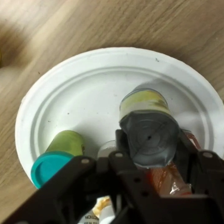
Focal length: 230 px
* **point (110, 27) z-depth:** 20 cm
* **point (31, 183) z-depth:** 29 cm
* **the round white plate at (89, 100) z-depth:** 23 cm
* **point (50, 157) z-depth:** 20 cm
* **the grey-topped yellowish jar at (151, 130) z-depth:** 16 cm
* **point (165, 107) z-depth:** 18 cm
